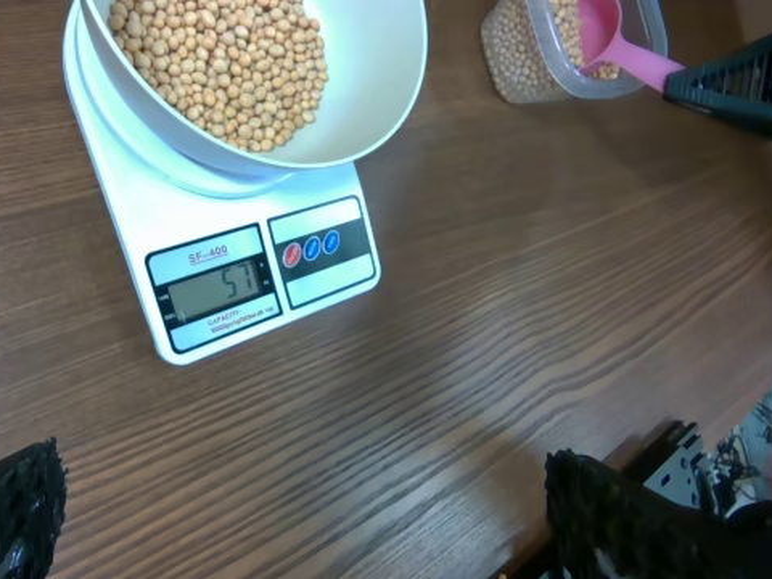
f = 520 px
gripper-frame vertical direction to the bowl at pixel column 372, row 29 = Up.
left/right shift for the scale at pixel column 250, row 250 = Left by 1.5 inches.
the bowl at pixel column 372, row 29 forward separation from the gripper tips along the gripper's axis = 9.9 inches.
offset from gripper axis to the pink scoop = Right by 8.6 inches, up by 2.6 inches.
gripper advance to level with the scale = 8.0 inches.
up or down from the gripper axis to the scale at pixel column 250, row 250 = Down.
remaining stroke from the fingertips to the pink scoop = 14.5 inches.
